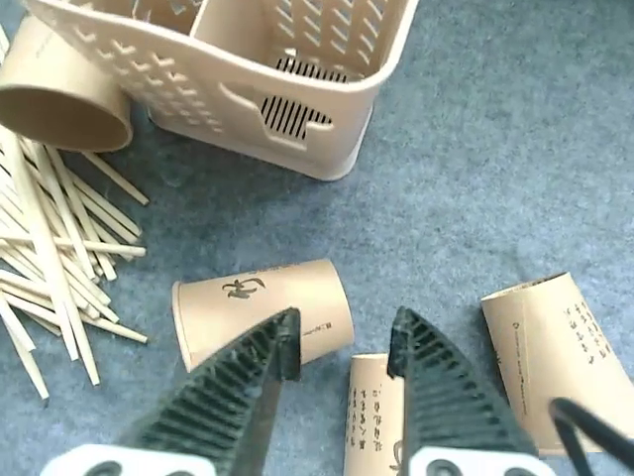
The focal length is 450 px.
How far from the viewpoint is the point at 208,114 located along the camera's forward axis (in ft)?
0.766

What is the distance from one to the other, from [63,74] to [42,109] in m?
0.065

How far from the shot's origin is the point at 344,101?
0.510ft

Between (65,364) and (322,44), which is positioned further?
(65,364)

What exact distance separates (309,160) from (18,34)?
17.1 cm

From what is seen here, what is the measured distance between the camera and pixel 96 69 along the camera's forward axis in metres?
0.236

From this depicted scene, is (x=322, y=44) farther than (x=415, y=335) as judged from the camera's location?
Yes

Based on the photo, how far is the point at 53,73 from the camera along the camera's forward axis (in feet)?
0.736

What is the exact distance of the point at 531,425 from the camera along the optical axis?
0.249 metres

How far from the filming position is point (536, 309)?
0.799 feet

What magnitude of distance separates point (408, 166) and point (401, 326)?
0.197 metres

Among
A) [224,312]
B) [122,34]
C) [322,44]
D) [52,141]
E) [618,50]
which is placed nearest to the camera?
[122,34]

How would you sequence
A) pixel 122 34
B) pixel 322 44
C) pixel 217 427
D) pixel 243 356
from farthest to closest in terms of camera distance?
pixel 322 44
pixel 122 34
pixel 243 356
pixel 217 427

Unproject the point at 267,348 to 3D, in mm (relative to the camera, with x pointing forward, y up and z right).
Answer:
(112, -28, -15)

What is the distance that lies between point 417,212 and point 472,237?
1.58 inches

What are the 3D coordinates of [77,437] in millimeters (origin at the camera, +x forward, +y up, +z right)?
(281, -125, -157)

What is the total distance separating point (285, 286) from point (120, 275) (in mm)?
123

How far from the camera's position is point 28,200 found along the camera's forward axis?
273 millimetres

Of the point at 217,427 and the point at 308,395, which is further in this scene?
the point at 308,395

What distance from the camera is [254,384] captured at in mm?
99

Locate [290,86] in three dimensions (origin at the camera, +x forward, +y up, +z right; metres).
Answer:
(0.153, 0.052, -0.013)

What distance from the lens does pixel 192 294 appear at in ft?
0.766

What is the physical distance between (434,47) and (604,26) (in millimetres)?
124
